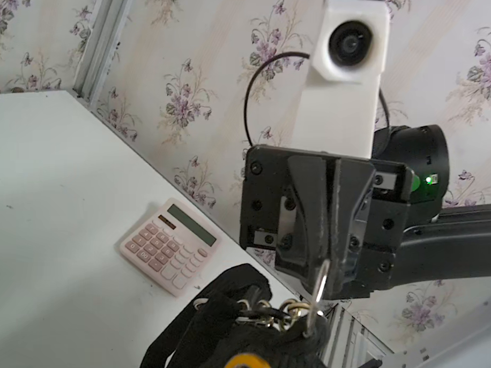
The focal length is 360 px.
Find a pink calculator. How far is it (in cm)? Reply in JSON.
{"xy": [171, 246], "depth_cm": 58.6}
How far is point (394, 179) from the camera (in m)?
0.219
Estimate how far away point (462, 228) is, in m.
0.301
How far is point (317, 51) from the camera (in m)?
0.175
